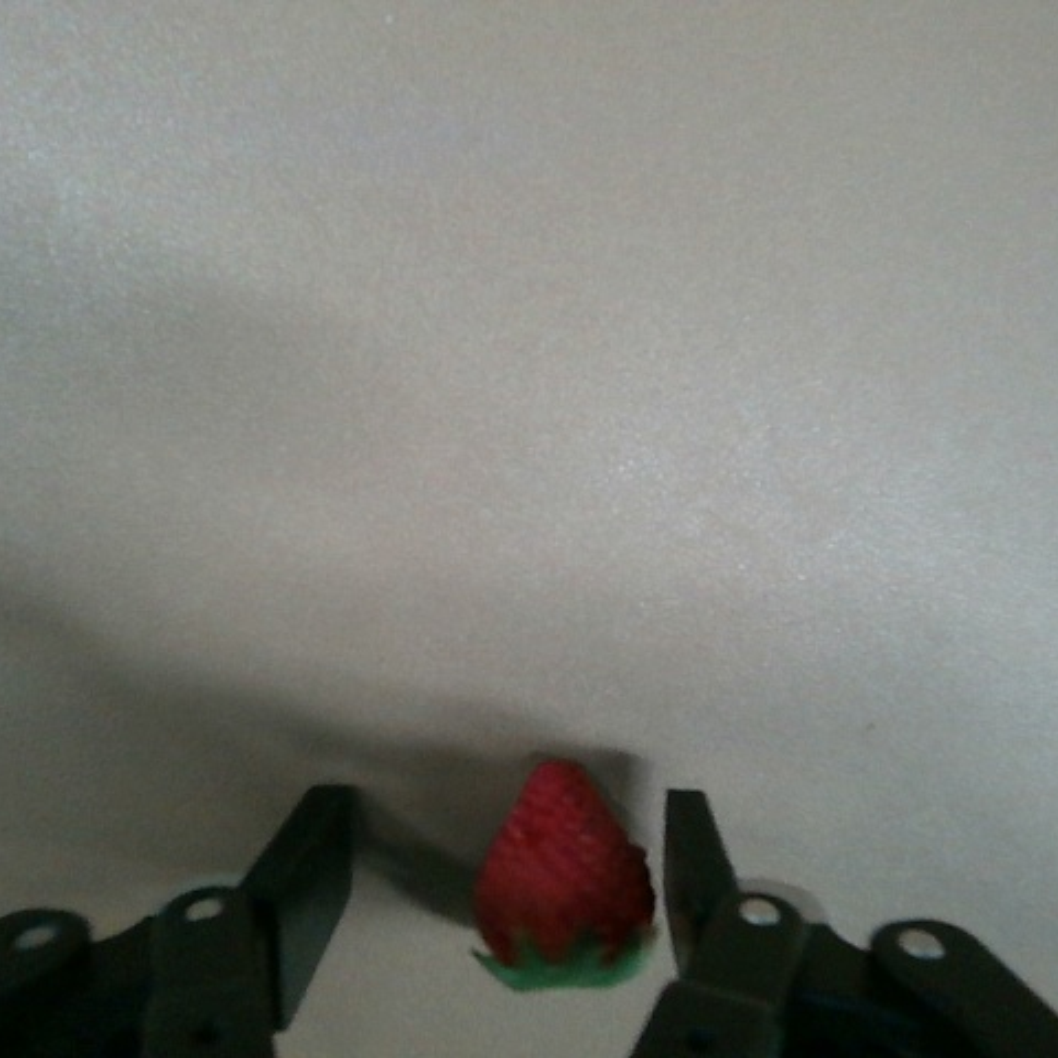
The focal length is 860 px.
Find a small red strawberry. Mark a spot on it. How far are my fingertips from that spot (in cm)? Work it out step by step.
Where the fingertips would meet: pixel (508, 861), depth ≈ 16.4 cm
Small red strawberry: pixel (563, 902), depth ≈ 13.2 cm
Forward = object depth - fingertip depth = 13.2 - 16.4 = -3.2 cm
Right of the fingertips ≈ 1.0 cm
Down from the fingertips ≈ -0.6 cm
Straight-line distance = √(forward² + right² + down²) = √((-3.2)² + 1.0² + (-0.6)²) = 3.4 cm
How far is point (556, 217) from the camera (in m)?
0.141
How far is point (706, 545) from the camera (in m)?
0.153
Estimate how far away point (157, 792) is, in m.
0.140
